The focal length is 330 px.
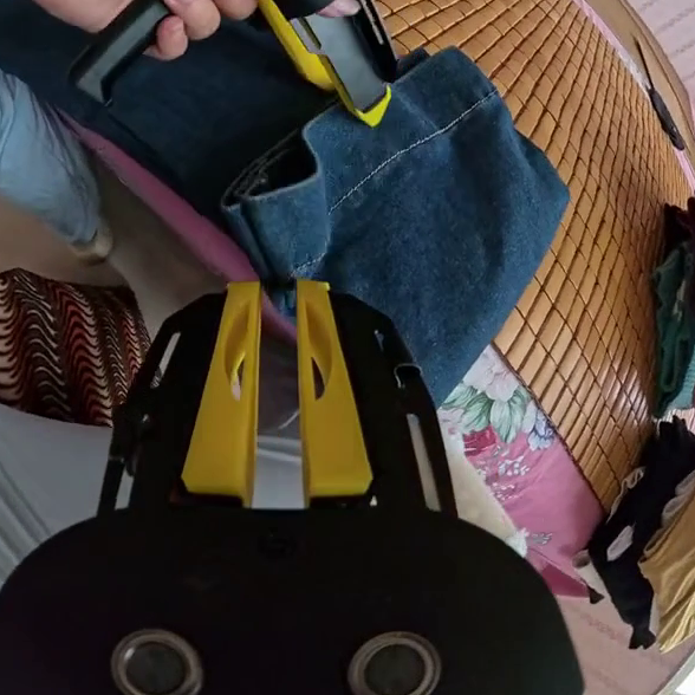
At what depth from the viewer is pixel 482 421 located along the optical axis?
34.0cm

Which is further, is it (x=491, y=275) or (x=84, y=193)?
(x=84, y=193)

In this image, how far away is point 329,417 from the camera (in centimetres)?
7.7

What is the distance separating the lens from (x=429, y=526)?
0.06 m

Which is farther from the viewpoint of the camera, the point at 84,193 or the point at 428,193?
the point at 84,193

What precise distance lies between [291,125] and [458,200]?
5.83 inches

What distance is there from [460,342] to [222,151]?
0.24 m

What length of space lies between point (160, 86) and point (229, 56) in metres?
0.07

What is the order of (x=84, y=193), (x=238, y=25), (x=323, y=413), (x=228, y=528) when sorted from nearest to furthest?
(x=228, y=528) → (x=323, y=413) → (x=238, y=25) → (x=84, y=193)

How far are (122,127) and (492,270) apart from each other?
0.33 meters

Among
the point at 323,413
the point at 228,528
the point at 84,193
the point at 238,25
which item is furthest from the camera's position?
the point at 84,193

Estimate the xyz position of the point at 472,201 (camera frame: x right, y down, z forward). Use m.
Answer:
(0.109, -0.116, 0.252)

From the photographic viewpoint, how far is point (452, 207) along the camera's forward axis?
248 millimetres

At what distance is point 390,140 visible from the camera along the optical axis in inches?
8.53

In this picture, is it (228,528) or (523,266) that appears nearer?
(228,528)

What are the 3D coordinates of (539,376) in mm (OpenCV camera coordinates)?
(217, 40, 349)

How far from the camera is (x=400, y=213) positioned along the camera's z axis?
229 mm

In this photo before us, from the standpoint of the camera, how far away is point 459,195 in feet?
0.82

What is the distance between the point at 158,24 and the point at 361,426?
179 mm

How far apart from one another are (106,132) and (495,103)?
35.5 cm

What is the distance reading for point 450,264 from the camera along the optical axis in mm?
252

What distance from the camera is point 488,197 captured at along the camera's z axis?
253mm

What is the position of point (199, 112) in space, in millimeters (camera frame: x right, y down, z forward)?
(-110, -180, 193)
